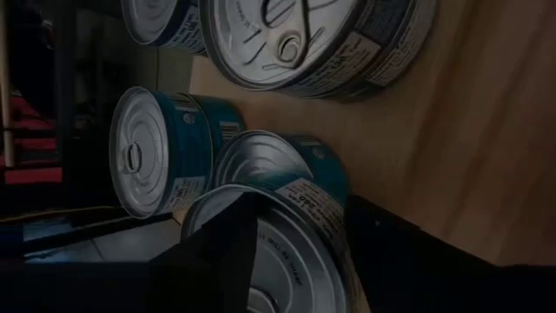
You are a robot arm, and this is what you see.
Question: To set a cup down right next to the lid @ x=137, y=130, which side of the image should it go on, left or right?
Answer: left

Question: For a person standing where the camera is and facing the same way, which hand, right or left, is nearer to the lid?
Answer: left

Question: Hit the blue-labelled tin @ x=161, y=149 sideways toward the farthest side edge of the frame. Which way is that, left or right?
Answer: right

Question: If the blue-labelled tin @ x=161, y=149 swapped spots with whatever lies at the centre of the frame, would the blue-labelled tin @ x=161, y=149 head right or left?
Answer: right

